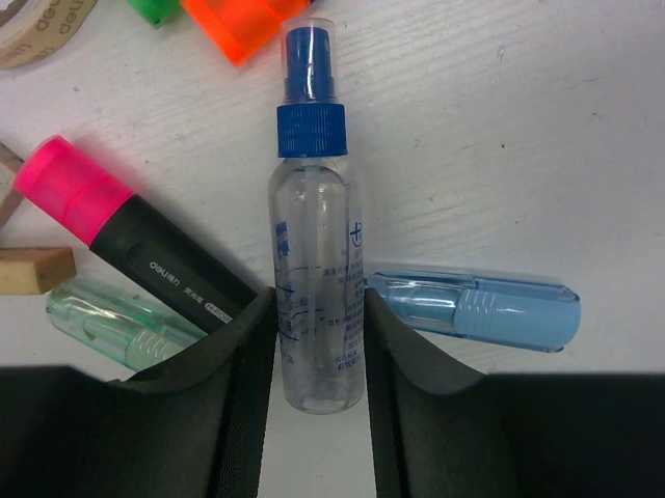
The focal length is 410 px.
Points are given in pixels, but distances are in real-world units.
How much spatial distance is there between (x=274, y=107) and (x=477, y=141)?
75 mm

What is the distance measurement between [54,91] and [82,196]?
0.135 feet

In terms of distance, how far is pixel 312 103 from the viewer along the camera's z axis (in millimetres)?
121

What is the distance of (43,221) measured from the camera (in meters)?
0.15

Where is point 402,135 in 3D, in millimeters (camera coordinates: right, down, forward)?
(23, -43, 148)

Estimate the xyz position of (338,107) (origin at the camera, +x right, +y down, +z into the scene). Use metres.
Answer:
(0.000, -0.045, 0.125)

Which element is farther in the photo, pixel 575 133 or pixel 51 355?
pixel 51 355

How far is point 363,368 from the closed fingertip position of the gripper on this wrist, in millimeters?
25

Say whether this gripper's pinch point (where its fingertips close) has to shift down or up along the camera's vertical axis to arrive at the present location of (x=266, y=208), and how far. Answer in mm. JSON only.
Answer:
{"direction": "up", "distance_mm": 41}

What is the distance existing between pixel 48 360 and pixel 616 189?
24.1 centimetres

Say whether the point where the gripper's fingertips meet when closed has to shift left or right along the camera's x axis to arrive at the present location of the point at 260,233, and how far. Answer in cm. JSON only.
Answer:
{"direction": "left", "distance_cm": 2.2}

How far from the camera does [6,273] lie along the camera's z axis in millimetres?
140

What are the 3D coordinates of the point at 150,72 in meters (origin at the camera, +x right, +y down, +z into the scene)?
(-0.067, -0.064, 0.142)

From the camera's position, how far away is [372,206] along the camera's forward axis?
0.507ft

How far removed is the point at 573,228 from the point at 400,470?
0.426ft

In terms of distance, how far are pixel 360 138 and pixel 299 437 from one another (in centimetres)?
13.2

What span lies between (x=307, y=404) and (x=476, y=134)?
0.11m

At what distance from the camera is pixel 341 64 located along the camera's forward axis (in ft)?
0.46

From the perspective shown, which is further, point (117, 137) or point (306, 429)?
point (306, 429)

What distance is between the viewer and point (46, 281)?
0.476 feet

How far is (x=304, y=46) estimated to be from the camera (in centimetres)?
11.9

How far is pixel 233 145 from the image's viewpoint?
148 millimetres

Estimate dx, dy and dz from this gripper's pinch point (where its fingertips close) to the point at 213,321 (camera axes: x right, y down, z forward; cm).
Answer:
(-3.9, 0.2, 0.4)

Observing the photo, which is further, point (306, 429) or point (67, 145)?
point (306, 429)

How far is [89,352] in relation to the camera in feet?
0.56
